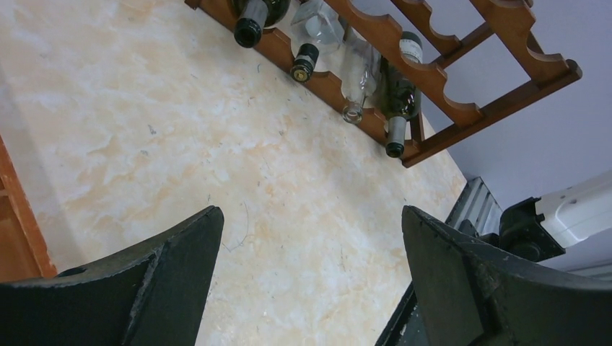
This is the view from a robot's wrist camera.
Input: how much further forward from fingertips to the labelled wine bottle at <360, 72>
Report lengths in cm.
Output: The labelled wine bottle at <360, 72>: 34.5 cm.
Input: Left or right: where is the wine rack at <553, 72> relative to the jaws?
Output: Going by the photo, right.
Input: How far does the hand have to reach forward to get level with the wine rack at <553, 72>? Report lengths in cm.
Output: 26.3 cm or so.
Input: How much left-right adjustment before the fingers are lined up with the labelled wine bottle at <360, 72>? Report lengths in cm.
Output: I'd say 7.5 cm to the right.
